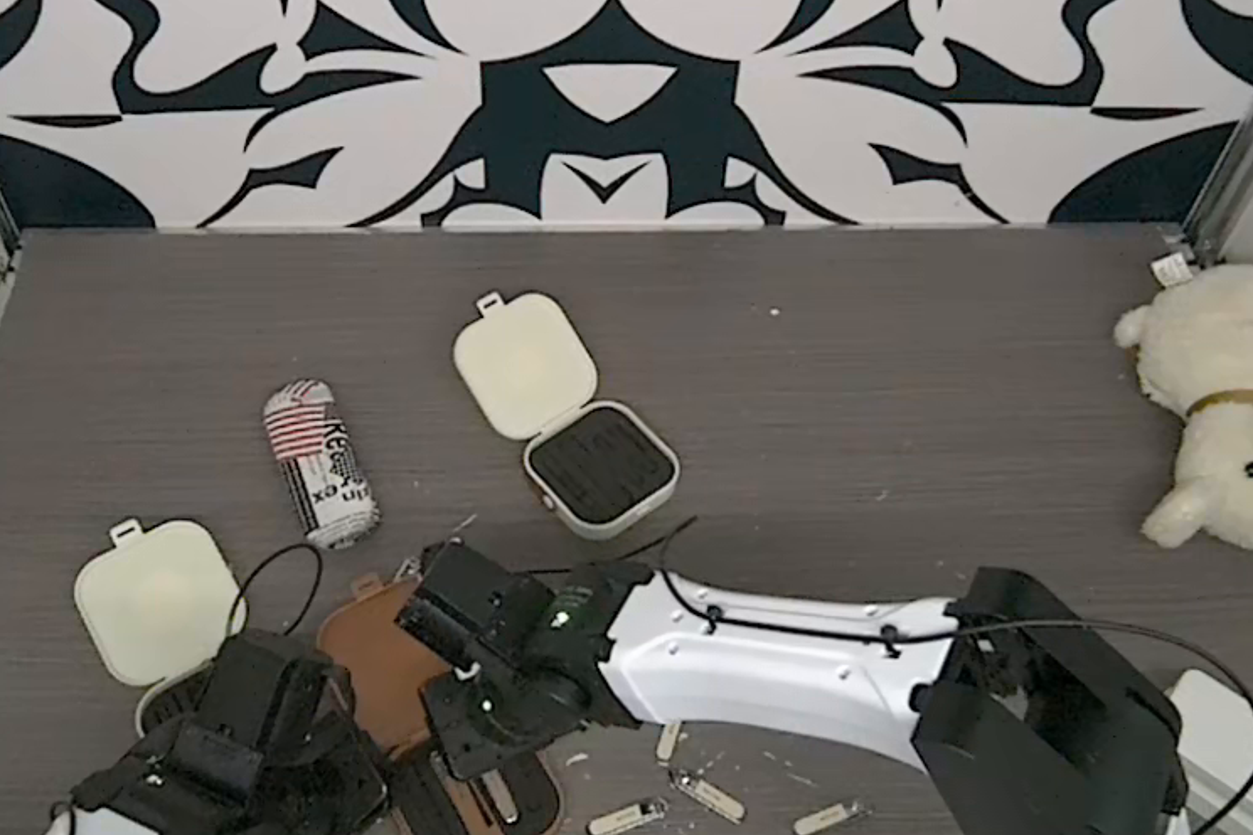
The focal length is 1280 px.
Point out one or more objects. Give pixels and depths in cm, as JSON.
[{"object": "white teddy bear plush", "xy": [1243, 354], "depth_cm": 103.0}, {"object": "crushed flag print can", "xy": [337, 497], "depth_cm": 100.0}, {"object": "small cream clipper", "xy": [630, 819], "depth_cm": 87.7}, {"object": "small cream clipper", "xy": [731, 805], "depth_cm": 88.0}]
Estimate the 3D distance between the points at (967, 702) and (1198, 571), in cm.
60.4
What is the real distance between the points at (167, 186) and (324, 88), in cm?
20.0
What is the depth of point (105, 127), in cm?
117.8
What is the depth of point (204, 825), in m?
0.623
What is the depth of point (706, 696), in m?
0.614
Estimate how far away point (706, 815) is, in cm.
88.0
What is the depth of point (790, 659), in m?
0.575
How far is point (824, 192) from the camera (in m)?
1.245
